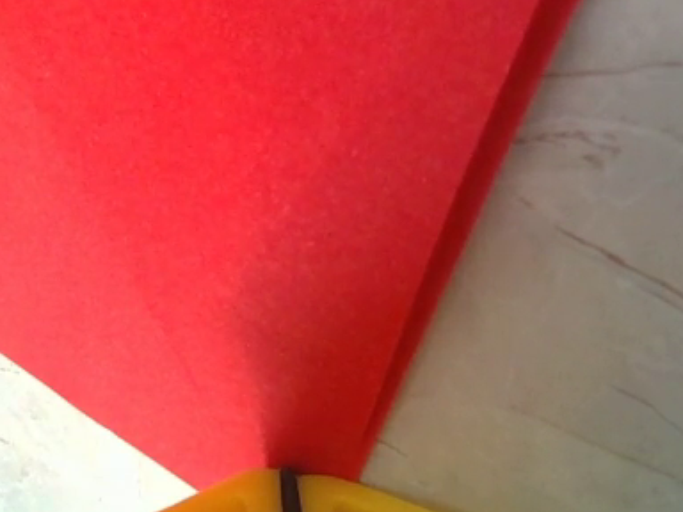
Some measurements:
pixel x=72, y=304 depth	9.3 centimetres.
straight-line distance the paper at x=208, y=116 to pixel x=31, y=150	2.9 centimetres.
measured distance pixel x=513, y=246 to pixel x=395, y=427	2.7 centimetres.
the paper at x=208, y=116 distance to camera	6.7 centimetres.
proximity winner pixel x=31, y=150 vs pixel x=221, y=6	Pixel x=221, y=6.
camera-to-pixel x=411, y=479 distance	8.1 centimetres.
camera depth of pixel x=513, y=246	6.1 centimetres.
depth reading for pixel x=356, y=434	8.0 centimetres.
